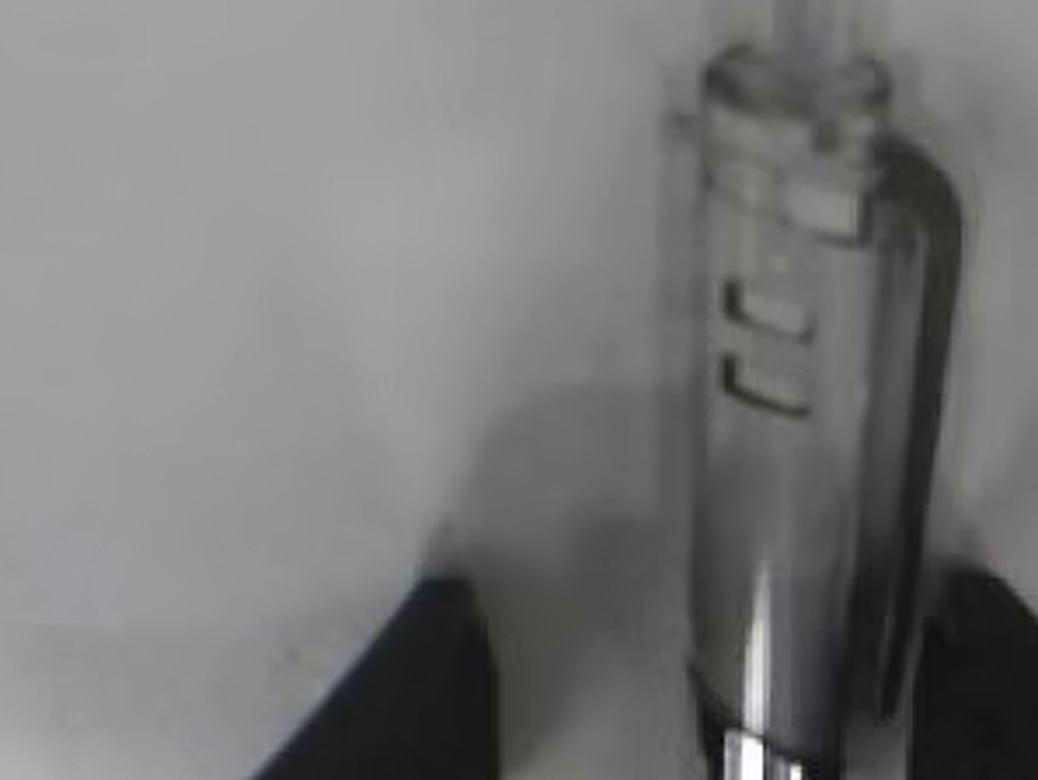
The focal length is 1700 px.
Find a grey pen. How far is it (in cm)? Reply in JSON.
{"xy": [827, 217], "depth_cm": 9.7}
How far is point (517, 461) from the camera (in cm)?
11.1
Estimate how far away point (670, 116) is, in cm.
10.0
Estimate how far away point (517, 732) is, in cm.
12.2
